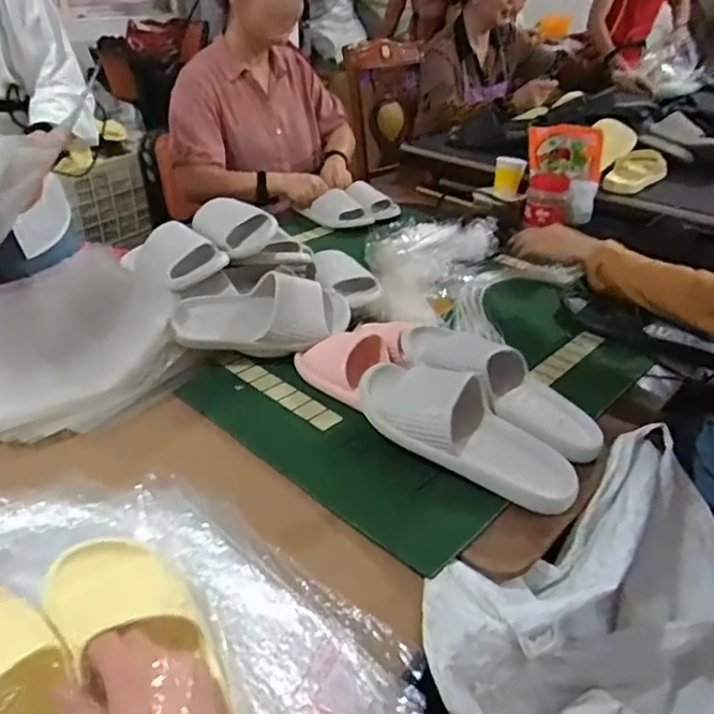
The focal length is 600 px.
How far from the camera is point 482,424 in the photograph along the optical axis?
0.759 m

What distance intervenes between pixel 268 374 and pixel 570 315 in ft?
1.871

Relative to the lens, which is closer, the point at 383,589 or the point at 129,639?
the point at 129,639

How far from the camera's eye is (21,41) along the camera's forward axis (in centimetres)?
105.4

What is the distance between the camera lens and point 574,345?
1003 mm

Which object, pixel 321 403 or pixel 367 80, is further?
pixel 367 80

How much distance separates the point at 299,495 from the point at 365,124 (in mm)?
2425

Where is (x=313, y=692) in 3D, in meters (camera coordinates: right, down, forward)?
(-0.036, 0.275, 0.493)

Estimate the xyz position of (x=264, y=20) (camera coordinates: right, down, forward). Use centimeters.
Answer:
(-23.6, -85.2, 150.9)

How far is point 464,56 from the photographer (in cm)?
224.8

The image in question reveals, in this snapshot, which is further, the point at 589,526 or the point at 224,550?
the point at 589,526

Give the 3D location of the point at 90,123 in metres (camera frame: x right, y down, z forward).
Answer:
(-0.494, -0.432, 1.099)

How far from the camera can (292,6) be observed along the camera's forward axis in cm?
149.8

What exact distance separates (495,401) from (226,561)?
39.8 cm

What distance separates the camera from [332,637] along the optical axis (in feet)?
1.757

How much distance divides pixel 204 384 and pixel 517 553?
50.6 cm

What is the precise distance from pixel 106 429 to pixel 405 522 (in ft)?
1.374

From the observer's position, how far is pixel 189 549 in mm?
603

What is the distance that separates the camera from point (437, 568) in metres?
0.597

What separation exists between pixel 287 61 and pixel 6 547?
1.532 m

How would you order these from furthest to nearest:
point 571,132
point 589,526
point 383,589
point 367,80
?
point 367,80, point 571,132, point 589,526, point 383,589

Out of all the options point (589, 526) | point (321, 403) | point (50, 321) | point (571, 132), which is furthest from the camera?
point (571, 132)

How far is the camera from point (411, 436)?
0.723 m
